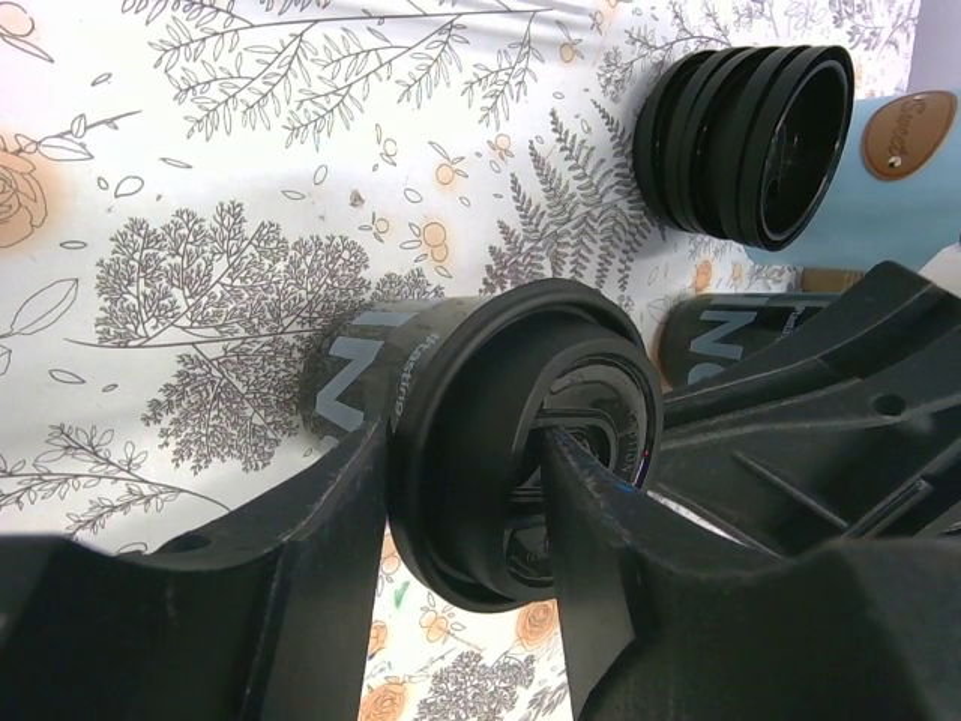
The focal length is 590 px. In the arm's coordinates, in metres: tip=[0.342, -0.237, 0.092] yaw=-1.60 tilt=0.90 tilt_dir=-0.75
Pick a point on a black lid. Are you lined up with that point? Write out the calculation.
Black lid: at (496, 452)
Where the gripper would land if lowered vertically: (363, 392)
Gap right in the picture ≈ -0.005 m (measured in the arm's xy plane; from this camera angle, the point appears right of the landing spot)
Gap up in the picture ≈ 0.003 m
Picture right, in the arm's axes = (cos(yaw), sin(yaw)) = (cos(-1.60), sin(-1.60)) = (-0.029, -1.000)
Picture up, in the arm's axes = (-sin(yaw), cos(yaw)) = (1.000, -0.029)
Move = gap right · picture right + gap up · picture up = -0.005 · (-0.029, -1.000) + 0.003 · (1.000, -0.029) = (0.003, 0.005) m
Target = tip + move = (0.342, -0.237) + (0.003, 0.005) = (0.345, -0.232) m
Length of the move = √(0.003² + 0.005²) = 0.006 m
Lined up (within 0.02 m)? 0.006 < 0.02, so yes
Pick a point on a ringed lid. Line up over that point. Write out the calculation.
Ringed lid: at (744, 143)
Where the gripper would land if lowered vertically: (363, 392)
Gap right in the picture ≈ 0.170 m
Gap up in the picture ≈ 0.085 m
Picture right, in the arm's axes = (cos(yaw), sin(yaw)) = (cos(-1.60), sin(-1.60)) = (-0.029, -1.000)
Picture up, in the arm's axes = (-sin(yaw), cos(yaw)) = (1.000, -0.029)
Move = gap right · picture right + gap up · picture up = 0.170 · (-0.029, -1.000) + 0.085 · (1.000, -0.029) = (0.080, -0.172) m
Target = tip + move = (0.342, -0.237) + (0.080, -0.172) = (0.422, -0.409) m
Length of the move = √(0.080² + (-0.172)²) = 0.190 m
Lined up before moving (within 0.02 m)? 0.190 ≥ 0.02, so no
